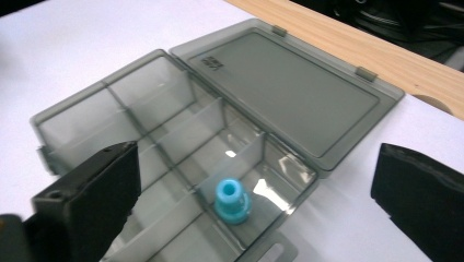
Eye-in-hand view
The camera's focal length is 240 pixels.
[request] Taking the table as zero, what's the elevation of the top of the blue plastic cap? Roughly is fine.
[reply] Approximately 0.04 m.
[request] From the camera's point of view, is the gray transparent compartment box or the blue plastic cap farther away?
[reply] The gray transparent compartment box.
